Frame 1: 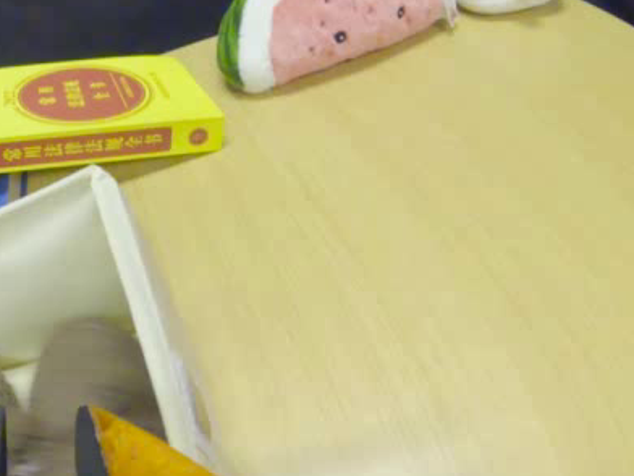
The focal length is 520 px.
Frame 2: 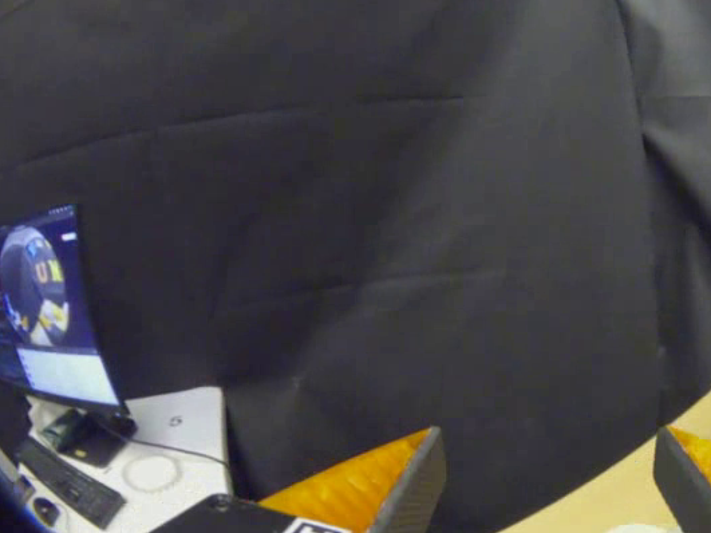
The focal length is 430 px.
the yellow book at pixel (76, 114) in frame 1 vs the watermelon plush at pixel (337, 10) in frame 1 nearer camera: yellow book
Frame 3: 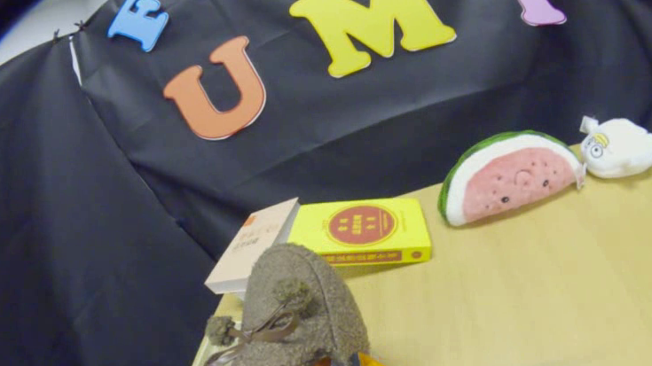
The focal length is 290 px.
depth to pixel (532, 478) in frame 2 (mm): 827
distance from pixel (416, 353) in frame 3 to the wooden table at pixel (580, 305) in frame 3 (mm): 253
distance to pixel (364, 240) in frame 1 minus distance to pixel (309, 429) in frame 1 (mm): 108
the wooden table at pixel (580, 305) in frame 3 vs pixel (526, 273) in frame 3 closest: wooden table at pixel (580, 305) in frame 3
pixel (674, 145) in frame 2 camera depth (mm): 671
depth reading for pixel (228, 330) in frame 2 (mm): 766
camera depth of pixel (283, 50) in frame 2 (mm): 655
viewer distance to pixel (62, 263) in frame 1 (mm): 244
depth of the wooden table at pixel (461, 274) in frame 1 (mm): 372
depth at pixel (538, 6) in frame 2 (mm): 658
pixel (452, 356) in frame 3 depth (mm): 279
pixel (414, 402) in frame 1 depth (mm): 305
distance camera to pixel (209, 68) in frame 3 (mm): 750
